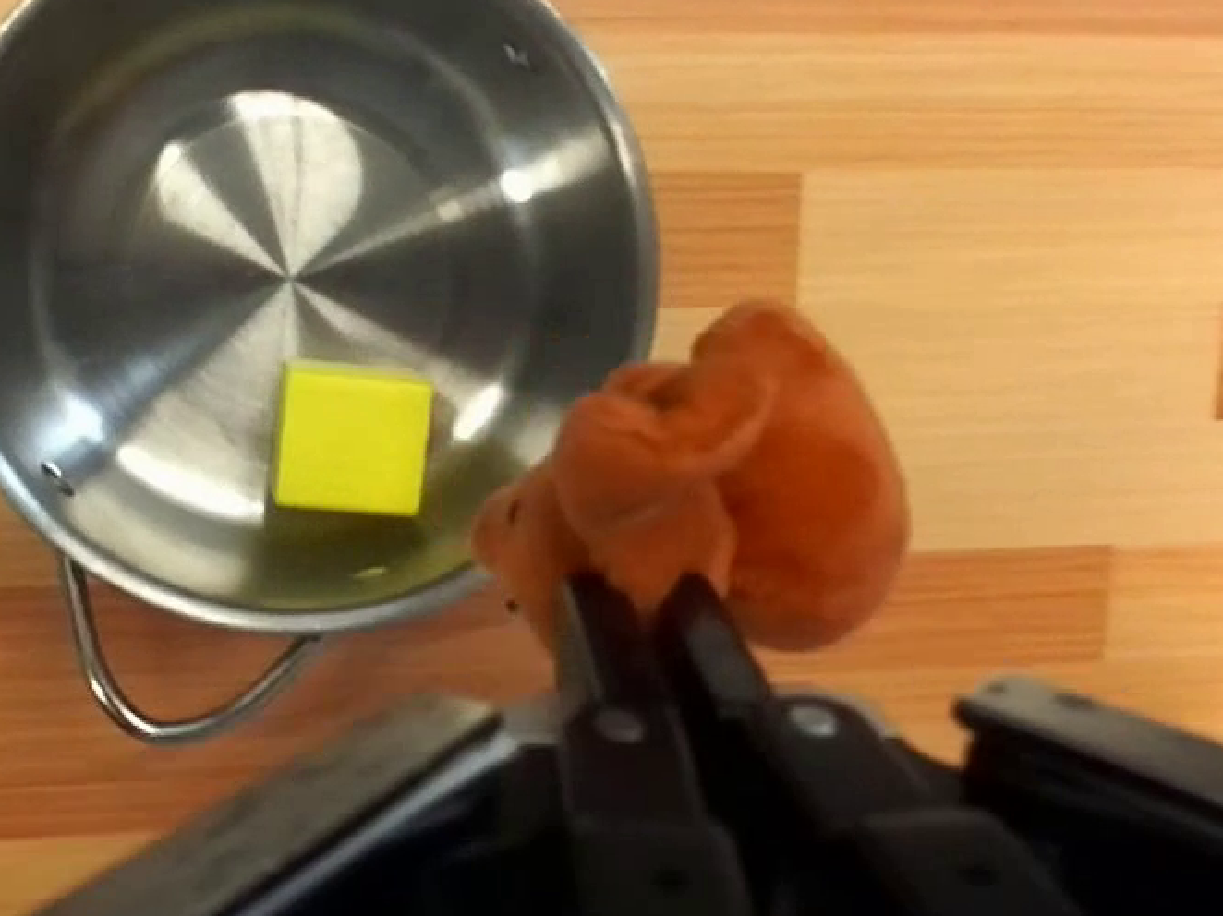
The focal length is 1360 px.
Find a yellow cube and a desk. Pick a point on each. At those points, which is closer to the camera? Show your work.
Yellow cube: at (353, 442), depth: about 28.2 cm
Desk: at (1017, 263), depth: about 32.2 cm
Depths: 28.2 < 32.2
Closer to the camera: yellow cube
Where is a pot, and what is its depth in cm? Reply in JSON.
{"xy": [128, 292], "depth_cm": 29.8}
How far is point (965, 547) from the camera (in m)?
0.335
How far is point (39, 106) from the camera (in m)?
0.253
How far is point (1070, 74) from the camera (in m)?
0.315
